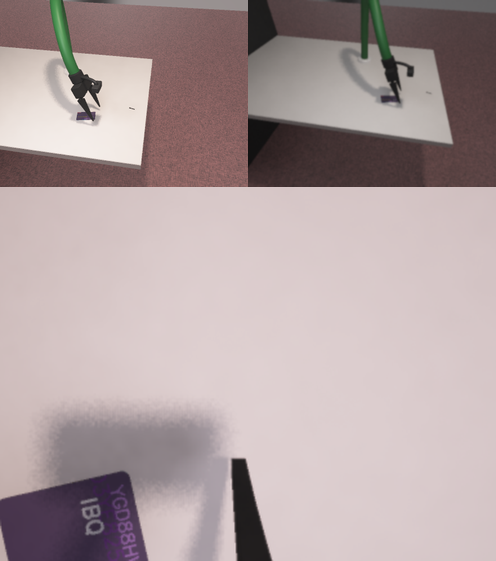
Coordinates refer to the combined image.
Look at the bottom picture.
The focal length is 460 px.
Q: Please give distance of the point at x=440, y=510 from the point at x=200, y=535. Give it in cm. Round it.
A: 10 cm
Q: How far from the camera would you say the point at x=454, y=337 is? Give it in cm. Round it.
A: 21 cm
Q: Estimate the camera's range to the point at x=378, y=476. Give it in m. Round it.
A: 0.20 m
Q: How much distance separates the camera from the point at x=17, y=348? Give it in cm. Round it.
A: 18 cm
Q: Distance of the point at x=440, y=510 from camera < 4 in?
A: no
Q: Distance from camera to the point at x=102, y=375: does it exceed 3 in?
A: yes
